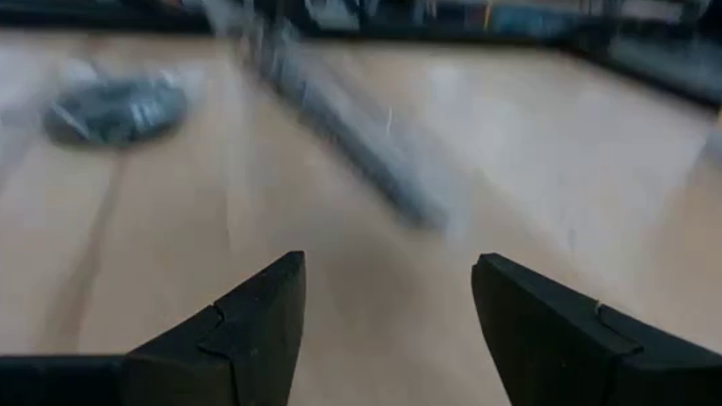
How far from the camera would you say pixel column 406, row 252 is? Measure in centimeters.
Its depth is about 18 cm.
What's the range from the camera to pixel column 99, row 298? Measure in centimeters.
Around 14 cm.
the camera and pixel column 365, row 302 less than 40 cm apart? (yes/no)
yes
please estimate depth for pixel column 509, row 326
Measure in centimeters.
Roughly 9 cm from the viewpoint.
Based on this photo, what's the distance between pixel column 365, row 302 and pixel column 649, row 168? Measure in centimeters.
The distance is about 24 cm.
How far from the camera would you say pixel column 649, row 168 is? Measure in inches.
I'd say 11 in.
